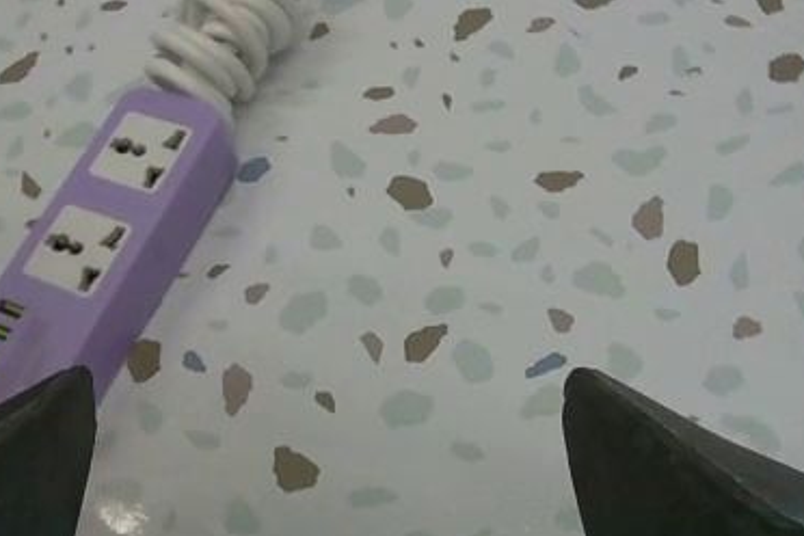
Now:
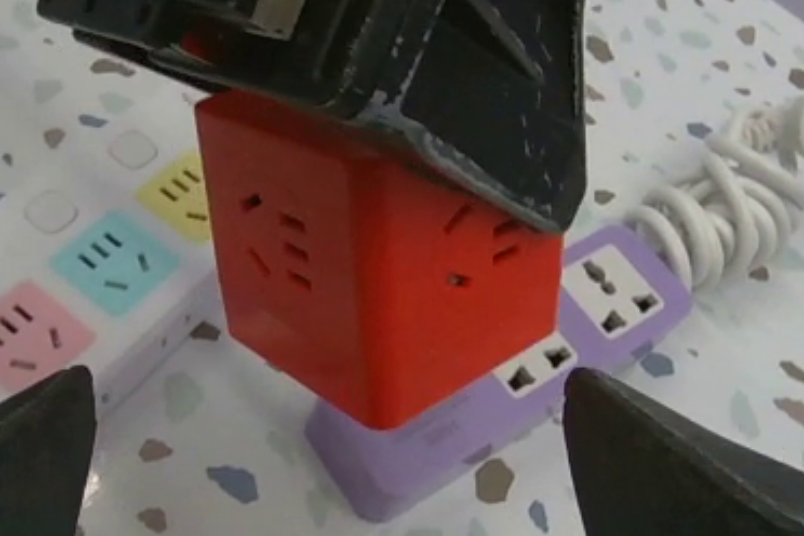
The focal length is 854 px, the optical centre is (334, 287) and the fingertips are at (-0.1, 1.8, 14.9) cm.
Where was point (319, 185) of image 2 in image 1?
out of view
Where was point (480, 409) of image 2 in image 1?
[64, 323]
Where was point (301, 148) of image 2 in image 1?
out of view
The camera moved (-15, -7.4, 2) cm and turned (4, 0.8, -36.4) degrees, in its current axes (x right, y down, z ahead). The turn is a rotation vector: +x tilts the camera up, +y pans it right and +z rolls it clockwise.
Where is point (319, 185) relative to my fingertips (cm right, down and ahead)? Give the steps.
Same point in image 1: out of view, so can't triangulate
Depth by eye ≈ 15.2 cm
Right of the camera = (x - centre x) · depth / focal length = (319 - 334) · 15.2 / 854 = -0.3 cm
Down from the camera = (y - centre y) · depth / focal length = (185 - 287) · 15.2 / 854 = -1.8 cm
From the fingertips = (right, down, depth) - fingertips = (-0.3, -1.8, 15.2) - (-0.1, 1.8, 14.9) = (-0.2, -3.6, 0.3) cm
Would the fingertips close on that exact spot? no
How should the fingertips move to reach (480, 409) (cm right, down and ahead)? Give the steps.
Same point in image 1: (64, 323)
Lens distortion: small
With the camera's turn undone = (64, 323) rotated by (-4, -0.8, 36.4) degrees = (65, 207)
Disparity in x = 65 - 480 = -415 px
Pixels from centre = 65 - 334 = -269 px
Depth = (focal length · move right - pixels from centre · move ahead) / disparity = (854 · (-15) - (-269) · 2) / (-415) = (-12810 - (-538)) / (-415) = -12272 / (-415) = 29.6 cm
Right of the camera = (x - centre x) · depth / focal length = (480 - 334) · 29.6 / 854 = 5.1 cm
Down from the camera = (y - centre y) · depth / focal length = (409 - 287) · 29.6 / 854 = 4.2 cm
From the fingertips = (right, down, depth) - fingertips = (5.1, 4.2, 29.6) - (-0.1, 1.8, 14.9) = (5.2, 2.4, 14.7) cm
Would the fingertips close on that exact spot? no
